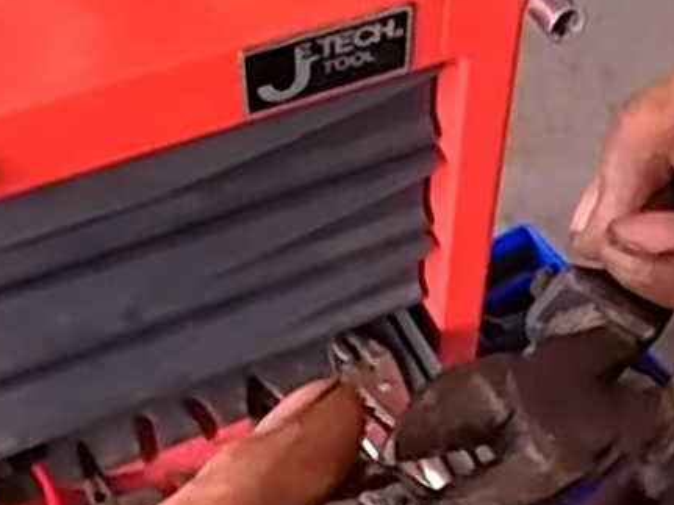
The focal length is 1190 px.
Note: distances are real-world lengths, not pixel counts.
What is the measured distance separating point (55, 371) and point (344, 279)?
8.00 inches

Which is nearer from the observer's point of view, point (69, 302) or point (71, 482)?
point (69, 302)

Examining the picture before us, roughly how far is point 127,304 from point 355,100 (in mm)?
192

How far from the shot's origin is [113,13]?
0.63 metres

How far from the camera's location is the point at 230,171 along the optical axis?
701 mm

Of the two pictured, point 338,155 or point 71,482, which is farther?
point 71,482

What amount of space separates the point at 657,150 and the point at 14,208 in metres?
0.48

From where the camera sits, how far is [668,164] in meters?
0.21

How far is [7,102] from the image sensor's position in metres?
0.60

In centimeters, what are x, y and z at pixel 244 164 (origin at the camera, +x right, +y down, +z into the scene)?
(-5.2, -4.9, 70.0)

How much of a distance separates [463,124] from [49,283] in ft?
0.88

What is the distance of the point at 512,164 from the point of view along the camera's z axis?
2.02 metres

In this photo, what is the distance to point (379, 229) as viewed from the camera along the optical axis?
2.654ft

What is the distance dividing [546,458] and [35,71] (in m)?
0.50

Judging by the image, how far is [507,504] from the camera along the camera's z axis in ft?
0.49

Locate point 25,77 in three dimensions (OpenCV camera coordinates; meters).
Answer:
(-0.152, -0.084, 0.607)

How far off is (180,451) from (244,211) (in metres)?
0.21

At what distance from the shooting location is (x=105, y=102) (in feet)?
2.03

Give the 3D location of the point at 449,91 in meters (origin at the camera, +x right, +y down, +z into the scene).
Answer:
(0.068, -0.095, 0.726)

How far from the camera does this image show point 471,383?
0.16m
